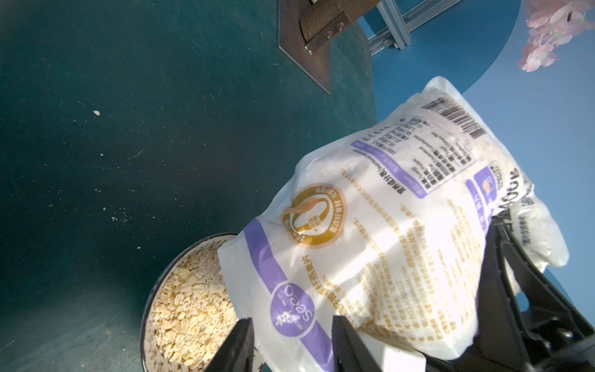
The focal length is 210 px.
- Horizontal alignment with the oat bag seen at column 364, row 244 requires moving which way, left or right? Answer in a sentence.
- Horizontally, the oat bag seen at column 364, row 244 is offset from the gripper to the right.
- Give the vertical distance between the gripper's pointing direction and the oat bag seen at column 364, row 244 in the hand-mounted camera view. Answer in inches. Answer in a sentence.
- The up/down offset of the oat bag seen at column 364, row 244 from the tool axis, in the tool frame, is 0.7 in up.
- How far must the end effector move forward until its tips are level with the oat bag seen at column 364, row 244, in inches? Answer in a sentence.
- Depth-wise, along the approach, the oat bag seen at column 364, row 244 lies in front of the fingers by 1.0 in.
